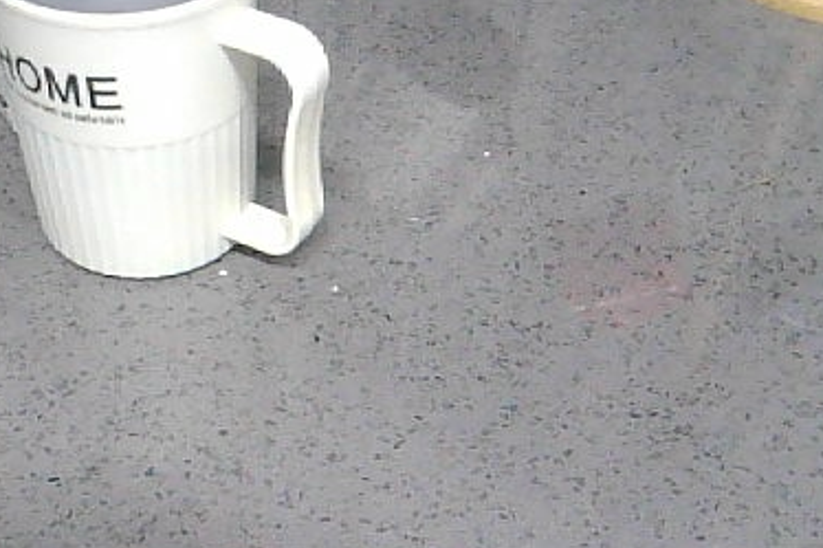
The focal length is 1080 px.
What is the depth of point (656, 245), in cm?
37.9
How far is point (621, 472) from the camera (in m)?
0.315
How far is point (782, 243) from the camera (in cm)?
38.0
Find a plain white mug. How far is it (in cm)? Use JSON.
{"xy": [135, 38], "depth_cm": 29.4}
